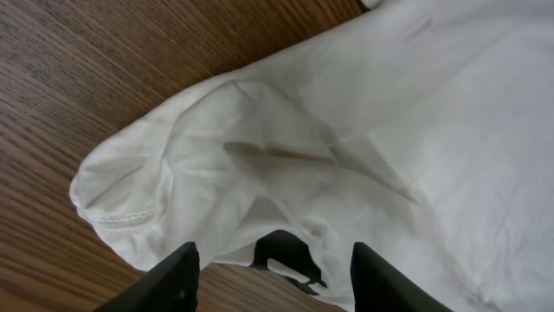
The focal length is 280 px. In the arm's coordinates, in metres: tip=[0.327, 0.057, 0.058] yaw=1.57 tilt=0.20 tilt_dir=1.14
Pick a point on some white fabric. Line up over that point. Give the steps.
White fabric: pixel (370, 139)
Going straight down, the gripper lands at: (253, 156)
Error right in the picture ≈ 0.070 m
Error up in the picture ≈ 0.001 m
Picture right, in the arm's axes = (cos(yaw), sin(yaw)) = (cos(1.57), sin(1.57)) = (0.001, 1.000)
Picture up, in the arm's axes = (-sin(yaw), cos(yaw)) = (-1.000, 0.001)
Move = error right × picture right + error up × picture up = 0.070 × (0.001, 1.000) + 0.001 × (-1.000, 0.001) = (-0.001, 0.070) m
Target = tip + move = (0.327, 0.057) + (-0.001, 0.070) = (0.326, 0.127) m
Distance to move = √((-0.001)² + 0.070²) = 0.070 m
Lined up already (within 0.02 m)? 0.070 ≥ 0.02, so no
